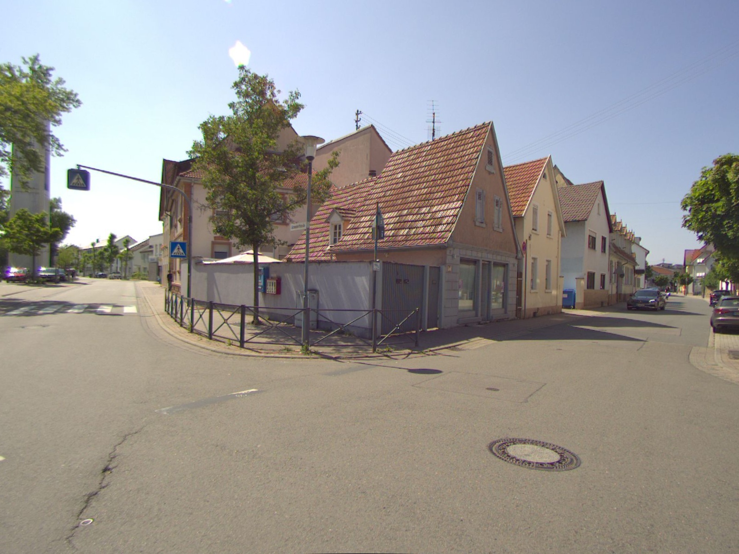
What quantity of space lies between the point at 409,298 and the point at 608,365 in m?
5.98

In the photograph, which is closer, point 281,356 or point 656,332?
point 281,356

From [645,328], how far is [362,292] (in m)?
11.3

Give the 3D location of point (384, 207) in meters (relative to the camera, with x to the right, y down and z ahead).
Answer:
(0.65, -2.85, 19.29)

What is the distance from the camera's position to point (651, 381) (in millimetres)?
7661

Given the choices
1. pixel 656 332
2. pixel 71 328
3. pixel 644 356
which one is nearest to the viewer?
pixel 644 356

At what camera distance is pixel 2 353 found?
8522 millimetres

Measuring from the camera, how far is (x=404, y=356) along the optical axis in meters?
9.61

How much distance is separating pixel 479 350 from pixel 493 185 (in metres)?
9.81

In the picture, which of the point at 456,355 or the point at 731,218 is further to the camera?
the point at 731,218

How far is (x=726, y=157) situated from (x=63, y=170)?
23715 mm

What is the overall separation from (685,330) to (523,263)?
6975 mm

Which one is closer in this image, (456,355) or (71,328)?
(456,355)

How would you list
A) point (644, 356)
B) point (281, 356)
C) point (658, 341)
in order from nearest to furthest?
point (281, 356) < point (644, 356) < point (658, 341)

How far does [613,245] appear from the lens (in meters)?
42.0

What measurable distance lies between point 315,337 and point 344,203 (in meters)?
14.2

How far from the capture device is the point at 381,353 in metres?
10.0

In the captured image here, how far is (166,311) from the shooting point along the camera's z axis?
17.6m

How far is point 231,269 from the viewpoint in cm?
1865

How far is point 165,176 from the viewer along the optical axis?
46.5 meters

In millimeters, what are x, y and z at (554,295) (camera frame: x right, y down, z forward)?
(10448, 980, 25834)

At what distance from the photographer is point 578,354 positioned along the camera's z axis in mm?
10483

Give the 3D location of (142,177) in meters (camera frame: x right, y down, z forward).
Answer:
(-10.61, -4.48, 21.11)
